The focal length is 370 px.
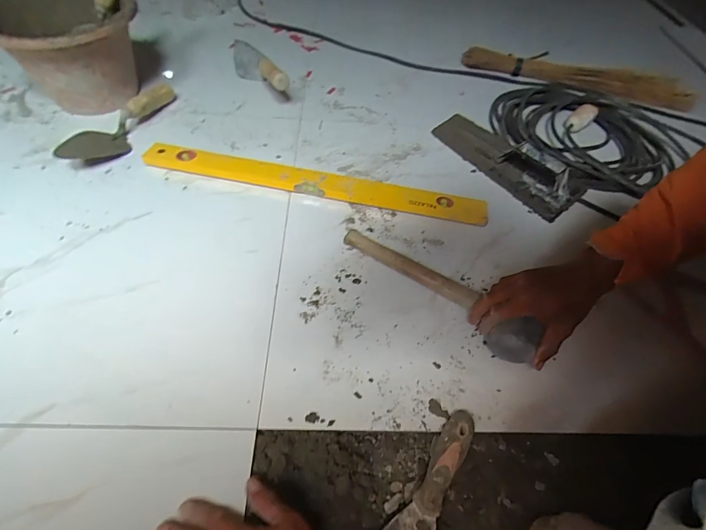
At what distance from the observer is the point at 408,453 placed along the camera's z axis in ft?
1.413

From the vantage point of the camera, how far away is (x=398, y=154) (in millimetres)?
723

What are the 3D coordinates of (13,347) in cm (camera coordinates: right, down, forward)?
(-42.7, 10.3, 45.9)

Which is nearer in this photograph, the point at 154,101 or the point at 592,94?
the point at 154,101

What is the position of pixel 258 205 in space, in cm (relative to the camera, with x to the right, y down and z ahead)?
(-16.0, -10.1, 61.9)

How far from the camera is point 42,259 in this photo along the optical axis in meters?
0.530

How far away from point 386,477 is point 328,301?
226 millimetres

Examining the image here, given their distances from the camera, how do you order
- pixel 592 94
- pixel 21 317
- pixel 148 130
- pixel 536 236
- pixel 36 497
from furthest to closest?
pixel 592 94 > pixel 148 130 > pixel 536 236 > pixel 21 317 > pixel 36 497

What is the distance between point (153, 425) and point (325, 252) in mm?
311

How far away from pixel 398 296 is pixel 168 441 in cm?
33.4

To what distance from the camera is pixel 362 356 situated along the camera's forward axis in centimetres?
47.2

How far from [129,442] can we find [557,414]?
0.499 meters

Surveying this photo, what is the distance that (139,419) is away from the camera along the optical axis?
0.411m

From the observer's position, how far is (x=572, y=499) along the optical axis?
0.418 meters

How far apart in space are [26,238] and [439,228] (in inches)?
25.15

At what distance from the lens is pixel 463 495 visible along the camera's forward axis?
0.411m

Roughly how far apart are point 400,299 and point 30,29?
883 millimetres

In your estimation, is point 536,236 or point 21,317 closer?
point 21,317

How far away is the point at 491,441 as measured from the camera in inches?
17.48

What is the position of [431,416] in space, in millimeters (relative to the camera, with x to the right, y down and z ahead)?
(94, 179, 434)

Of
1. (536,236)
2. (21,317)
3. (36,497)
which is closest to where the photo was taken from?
(36,497)

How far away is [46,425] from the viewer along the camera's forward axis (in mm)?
402
